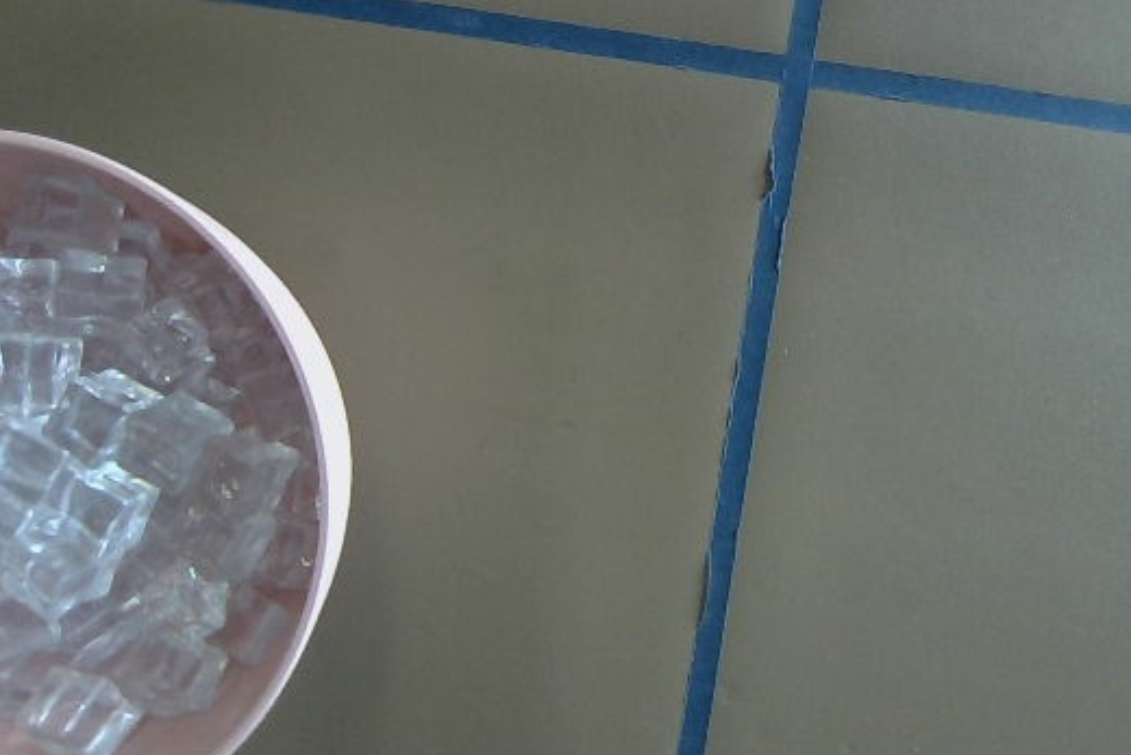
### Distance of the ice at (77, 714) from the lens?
It's about 12.4 in away.

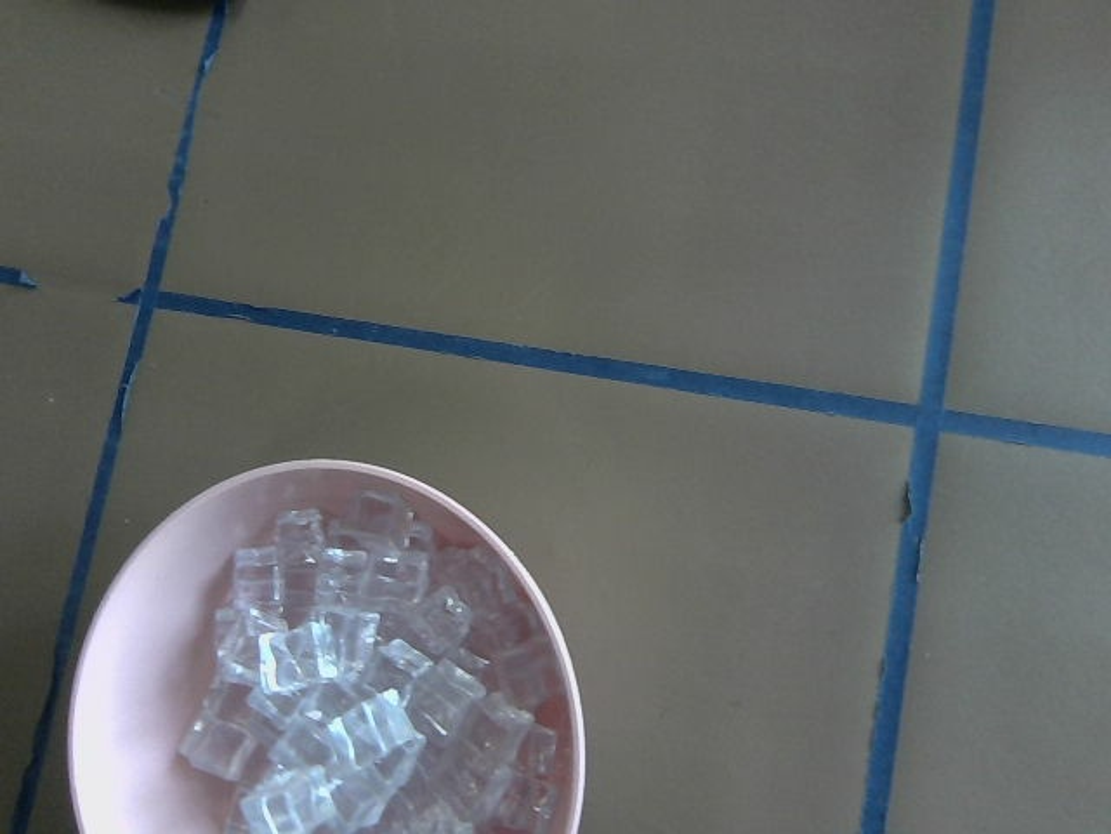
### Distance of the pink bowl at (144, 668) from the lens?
It's about 13.3 in away.

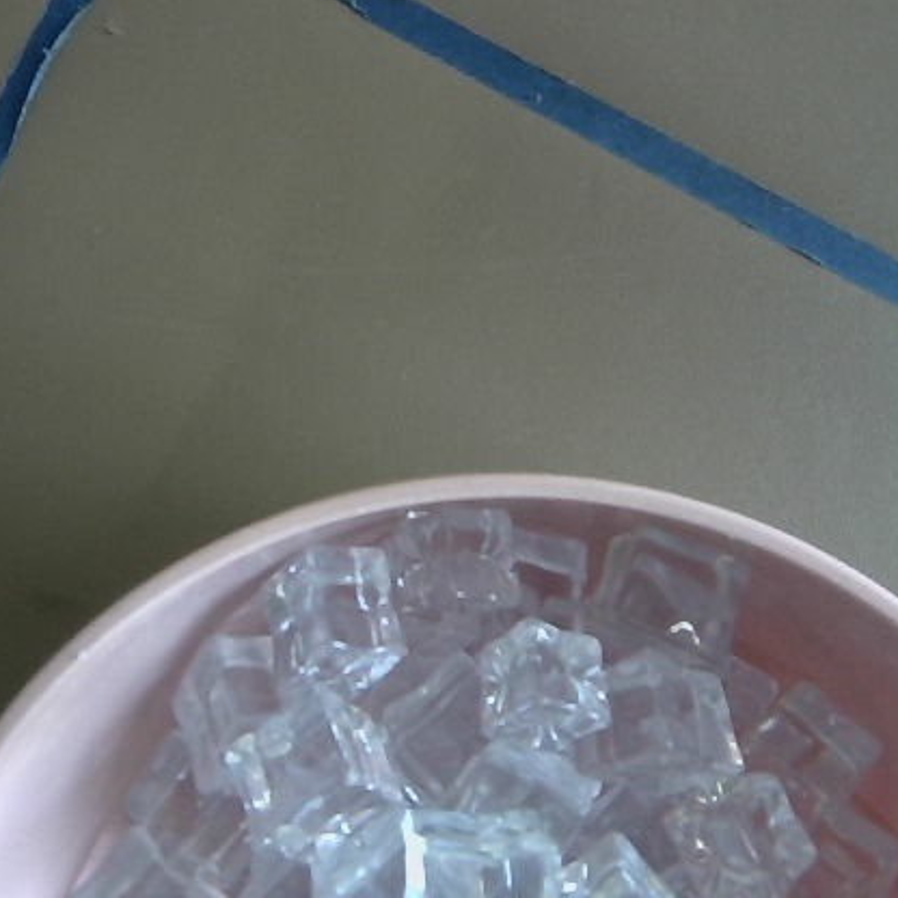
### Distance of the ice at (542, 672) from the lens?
It's about 7.6 in away.

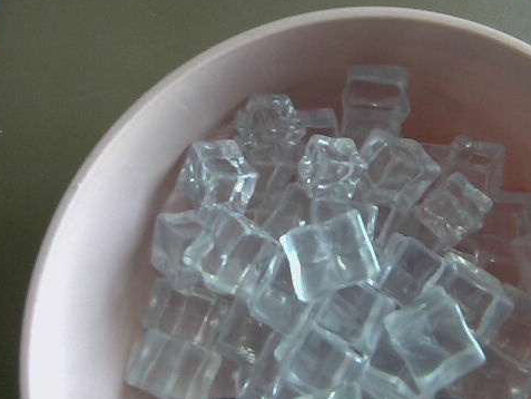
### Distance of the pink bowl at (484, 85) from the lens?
It's about 7.0 in away.

